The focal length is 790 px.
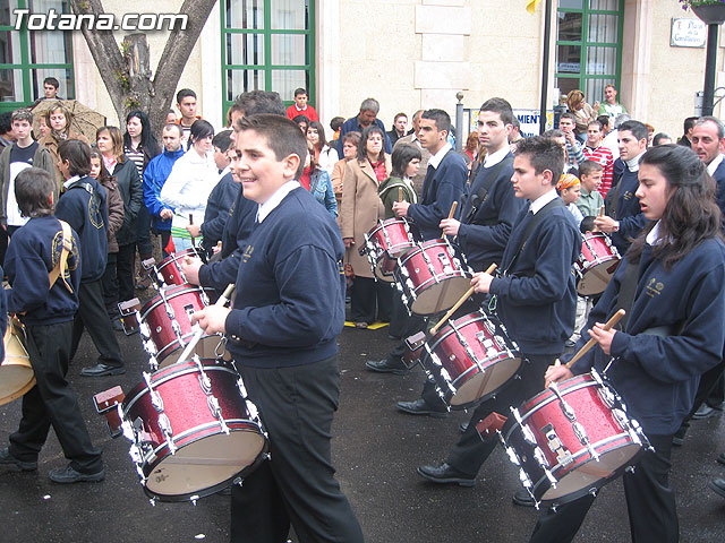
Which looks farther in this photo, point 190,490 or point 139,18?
point 139,18

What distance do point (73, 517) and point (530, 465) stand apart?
8.16ft

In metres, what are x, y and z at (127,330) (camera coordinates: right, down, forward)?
(-1.52, 0.38, 5.13)

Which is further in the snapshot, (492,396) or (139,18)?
(139,18)

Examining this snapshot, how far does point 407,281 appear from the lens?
5293 mm

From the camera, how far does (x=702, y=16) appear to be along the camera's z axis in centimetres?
954

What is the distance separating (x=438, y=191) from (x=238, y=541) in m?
3.50

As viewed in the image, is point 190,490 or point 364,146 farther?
point 364,146

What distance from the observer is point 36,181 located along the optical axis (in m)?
4.56

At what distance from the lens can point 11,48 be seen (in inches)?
514

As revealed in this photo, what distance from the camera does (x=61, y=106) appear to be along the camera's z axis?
30.7ft

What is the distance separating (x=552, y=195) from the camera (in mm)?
4227

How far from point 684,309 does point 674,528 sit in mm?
915

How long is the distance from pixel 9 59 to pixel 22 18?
72cm

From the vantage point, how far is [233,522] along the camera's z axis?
325 cm

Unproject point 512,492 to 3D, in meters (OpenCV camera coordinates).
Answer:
(0.86, 1.27, 4.54)

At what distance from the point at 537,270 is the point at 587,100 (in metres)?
13.8

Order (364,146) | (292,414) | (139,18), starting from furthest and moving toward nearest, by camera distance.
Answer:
1. (139,18)
2. (364,146)
3. (292,414)

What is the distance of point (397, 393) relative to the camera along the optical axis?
20.2 feet

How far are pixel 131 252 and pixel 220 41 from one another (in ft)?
20.1

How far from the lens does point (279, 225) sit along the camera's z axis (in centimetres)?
296

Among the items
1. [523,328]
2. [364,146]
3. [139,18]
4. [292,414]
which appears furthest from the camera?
[139,18]

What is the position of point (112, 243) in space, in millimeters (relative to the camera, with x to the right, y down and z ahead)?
(-2493, -277, 7922)
